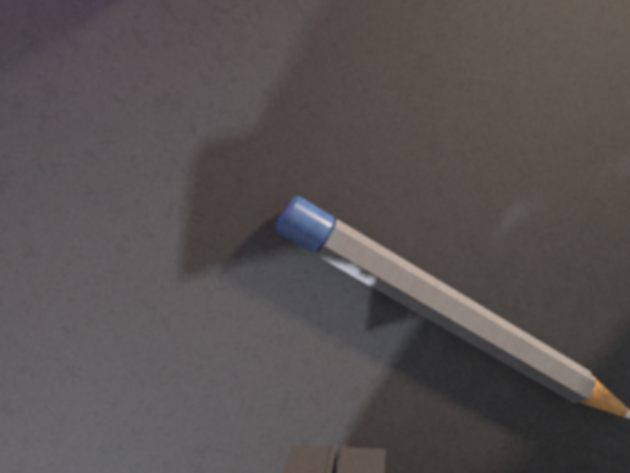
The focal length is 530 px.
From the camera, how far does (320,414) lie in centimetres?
12.6

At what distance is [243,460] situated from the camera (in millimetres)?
123

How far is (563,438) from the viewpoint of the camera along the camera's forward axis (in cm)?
13.6

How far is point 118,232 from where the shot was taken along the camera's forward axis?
121 millimetres

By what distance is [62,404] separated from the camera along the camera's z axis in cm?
11.7

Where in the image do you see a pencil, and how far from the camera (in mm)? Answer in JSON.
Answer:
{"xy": [441, 304], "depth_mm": 122}

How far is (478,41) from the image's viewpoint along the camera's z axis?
0.136 metres

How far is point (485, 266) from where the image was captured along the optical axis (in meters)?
0.134

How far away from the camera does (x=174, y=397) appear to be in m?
0.121

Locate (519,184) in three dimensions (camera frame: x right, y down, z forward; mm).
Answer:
(54, -14, 136)

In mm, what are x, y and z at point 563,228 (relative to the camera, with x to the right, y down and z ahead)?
(68, -2, 138)
